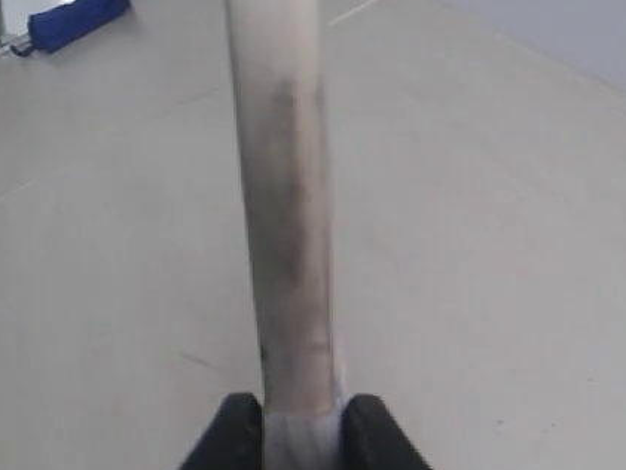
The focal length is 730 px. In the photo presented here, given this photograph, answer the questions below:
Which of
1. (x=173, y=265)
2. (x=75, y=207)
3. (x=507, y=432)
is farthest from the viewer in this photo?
(x=75, y=207)

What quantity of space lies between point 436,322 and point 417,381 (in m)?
0.044

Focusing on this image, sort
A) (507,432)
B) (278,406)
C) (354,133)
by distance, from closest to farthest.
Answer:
(278,406) < (507,432) < (354,133)

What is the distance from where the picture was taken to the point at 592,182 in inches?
19.22

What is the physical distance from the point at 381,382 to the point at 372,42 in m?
0.428

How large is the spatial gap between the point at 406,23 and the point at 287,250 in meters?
0.704

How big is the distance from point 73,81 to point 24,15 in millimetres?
380

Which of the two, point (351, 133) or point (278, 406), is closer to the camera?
point (278, 406)

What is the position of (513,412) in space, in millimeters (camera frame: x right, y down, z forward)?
(103, 91, 379)

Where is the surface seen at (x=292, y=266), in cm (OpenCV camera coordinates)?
(-0.2, 0.4, 8.7)

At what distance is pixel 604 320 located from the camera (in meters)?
0.404

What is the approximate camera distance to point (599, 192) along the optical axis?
18.86 inches

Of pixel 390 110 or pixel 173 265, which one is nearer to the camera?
pixel 173 265

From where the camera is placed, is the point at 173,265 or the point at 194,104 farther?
the point at 194,104

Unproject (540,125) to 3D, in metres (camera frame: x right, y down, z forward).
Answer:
(0.169, -0.081, 0.550)

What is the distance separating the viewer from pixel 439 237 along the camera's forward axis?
496mm

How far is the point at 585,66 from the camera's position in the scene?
57.8 centimetres

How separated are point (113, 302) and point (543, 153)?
0.338 meters

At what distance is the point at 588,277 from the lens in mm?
430

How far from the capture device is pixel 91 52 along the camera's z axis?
101.2cm

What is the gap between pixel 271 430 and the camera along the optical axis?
98mm

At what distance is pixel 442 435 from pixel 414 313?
0.295ft

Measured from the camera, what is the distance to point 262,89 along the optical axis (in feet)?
0.259
